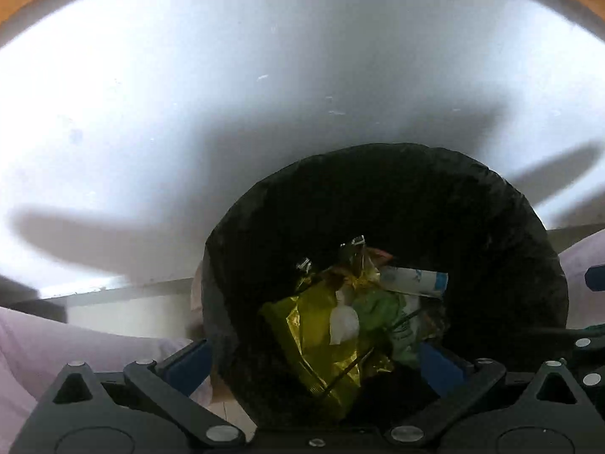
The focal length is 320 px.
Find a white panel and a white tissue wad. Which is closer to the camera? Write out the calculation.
White panel: pixel (192, 126), depth ~ 20.7 cm
White tissue wad: pixel (344, 322), depth ~ 29.9 cm
Compare the depths: 20.7 < 29.9
Closer to the camera: white panel
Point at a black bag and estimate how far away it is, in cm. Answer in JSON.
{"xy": [403, 203], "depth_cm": 28.3}
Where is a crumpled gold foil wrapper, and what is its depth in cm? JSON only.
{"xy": [314, 333], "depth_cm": 28.2}
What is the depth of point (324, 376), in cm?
27.3
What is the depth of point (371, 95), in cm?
20.8
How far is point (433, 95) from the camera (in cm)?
21.3
